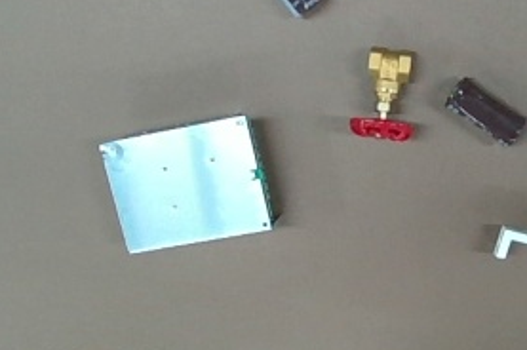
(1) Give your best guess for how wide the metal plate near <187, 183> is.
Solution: 13.2cm
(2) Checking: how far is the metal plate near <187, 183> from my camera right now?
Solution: 61.4cm
